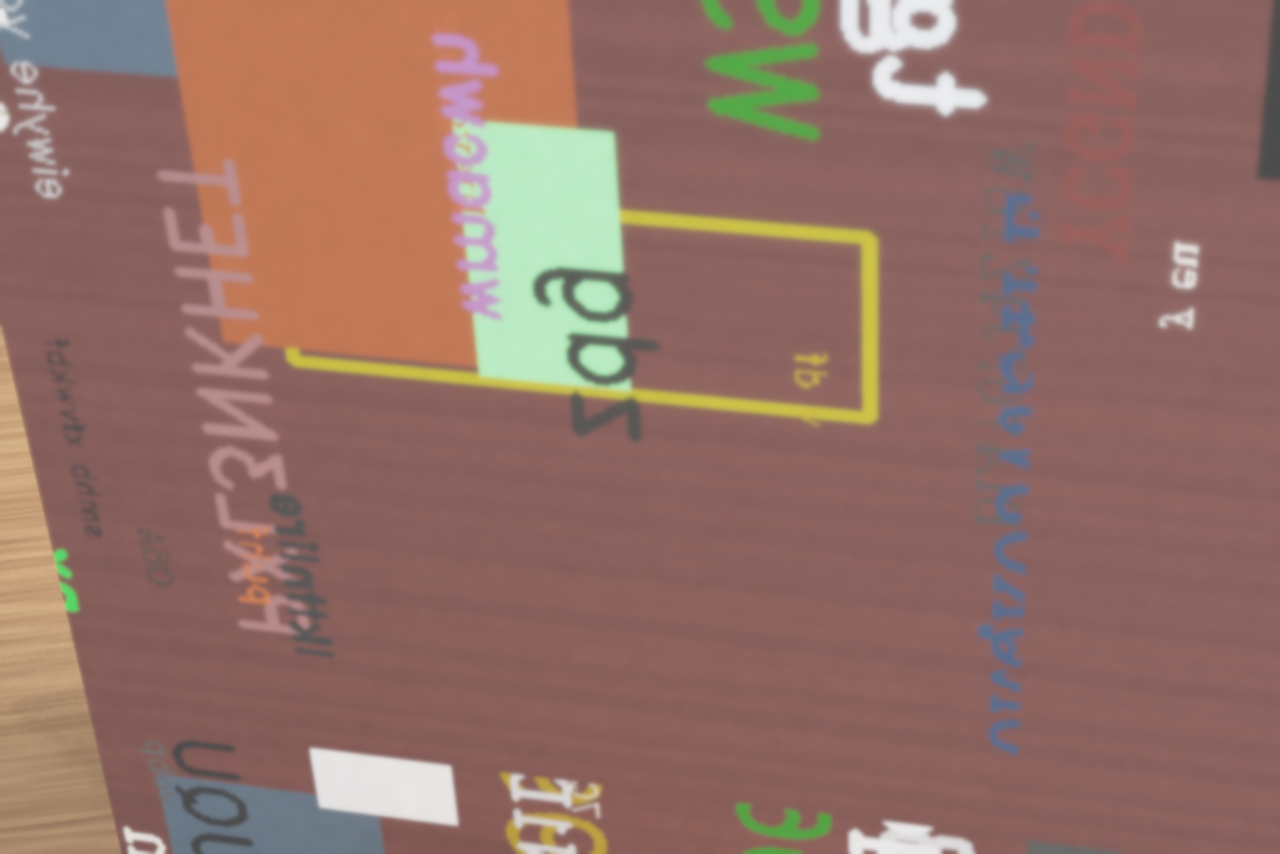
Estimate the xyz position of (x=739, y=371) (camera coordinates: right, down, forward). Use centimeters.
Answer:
(0.8, -0.4, 22.6)

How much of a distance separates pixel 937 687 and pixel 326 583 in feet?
0.17

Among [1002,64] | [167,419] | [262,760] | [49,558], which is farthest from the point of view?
[49,558]

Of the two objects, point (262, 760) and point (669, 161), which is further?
point (262, 760)

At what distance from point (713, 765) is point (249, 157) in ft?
0.22

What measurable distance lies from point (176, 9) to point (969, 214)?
2.38 inches

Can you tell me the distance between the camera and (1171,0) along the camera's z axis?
0.20 m

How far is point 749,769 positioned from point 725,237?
0.06 m

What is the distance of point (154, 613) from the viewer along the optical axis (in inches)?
10.15

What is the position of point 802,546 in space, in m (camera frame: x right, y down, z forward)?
(0.013, 0.010, 0.236)

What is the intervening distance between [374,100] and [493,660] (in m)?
0.06

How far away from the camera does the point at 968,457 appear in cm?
22.7

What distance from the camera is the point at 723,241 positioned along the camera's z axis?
0.719 ft

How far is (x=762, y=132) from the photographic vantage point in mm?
212

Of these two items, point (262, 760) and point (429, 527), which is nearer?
point (429, 527)

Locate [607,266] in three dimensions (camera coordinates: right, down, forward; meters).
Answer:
(-0.002, -0.012, 0.223)

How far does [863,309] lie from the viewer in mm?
220

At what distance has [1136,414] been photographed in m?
0.22

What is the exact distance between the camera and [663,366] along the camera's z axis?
0.23 m

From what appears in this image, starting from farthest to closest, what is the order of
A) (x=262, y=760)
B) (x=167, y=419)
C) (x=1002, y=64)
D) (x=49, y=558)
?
(x=49, y=558), (x=262, y=760), (x=167, y=419), (x=1002, y=64)

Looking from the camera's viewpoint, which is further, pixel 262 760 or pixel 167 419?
pixel 262 760

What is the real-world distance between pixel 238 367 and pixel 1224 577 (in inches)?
3.16

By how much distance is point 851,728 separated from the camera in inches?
9.73
